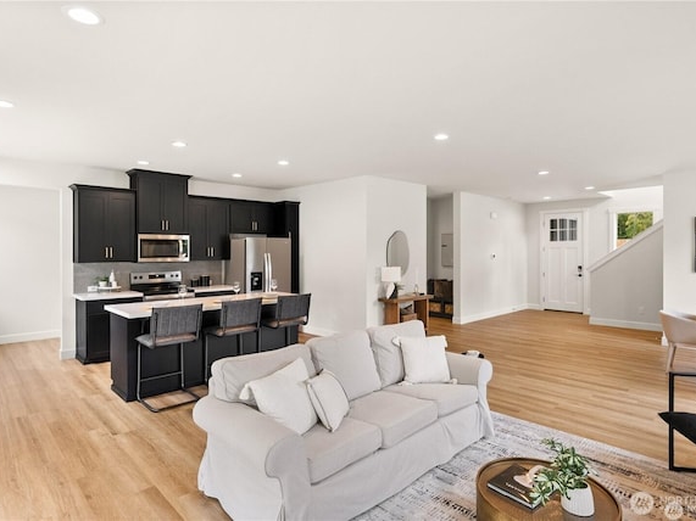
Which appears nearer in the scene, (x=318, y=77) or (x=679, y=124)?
(x=318, y=77)

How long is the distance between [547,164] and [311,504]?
5.33 metres

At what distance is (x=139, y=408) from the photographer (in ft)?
13.2

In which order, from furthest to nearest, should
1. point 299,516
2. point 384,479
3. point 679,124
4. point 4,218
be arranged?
1. point 4,218
2. point 679,124
3. point 384,479
4. point 299,516

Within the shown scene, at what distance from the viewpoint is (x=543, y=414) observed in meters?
3.76

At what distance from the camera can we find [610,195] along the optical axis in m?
9.09

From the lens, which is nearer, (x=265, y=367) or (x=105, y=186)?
(x=265, y=367)

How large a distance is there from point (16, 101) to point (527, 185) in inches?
286

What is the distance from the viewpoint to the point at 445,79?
288 centimetres

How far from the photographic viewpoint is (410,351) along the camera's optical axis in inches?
131

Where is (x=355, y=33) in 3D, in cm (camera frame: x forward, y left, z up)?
(227, -4, 124)

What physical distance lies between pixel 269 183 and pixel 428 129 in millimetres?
3949

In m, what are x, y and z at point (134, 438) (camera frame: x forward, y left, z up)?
(3.36, 1.70, -1.43)

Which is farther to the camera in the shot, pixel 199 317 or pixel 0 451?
pixel 199 317

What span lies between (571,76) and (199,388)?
451cm

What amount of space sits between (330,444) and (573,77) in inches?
111

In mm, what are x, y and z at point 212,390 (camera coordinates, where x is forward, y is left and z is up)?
(2550, 823, -791)

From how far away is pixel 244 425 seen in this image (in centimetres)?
215

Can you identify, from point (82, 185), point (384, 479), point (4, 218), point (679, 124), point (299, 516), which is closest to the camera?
point (299, 516)

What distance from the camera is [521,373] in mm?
5027

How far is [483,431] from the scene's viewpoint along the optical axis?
325 centimetres

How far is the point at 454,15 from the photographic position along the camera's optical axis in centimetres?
207

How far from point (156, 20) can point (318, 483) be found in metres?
2.51
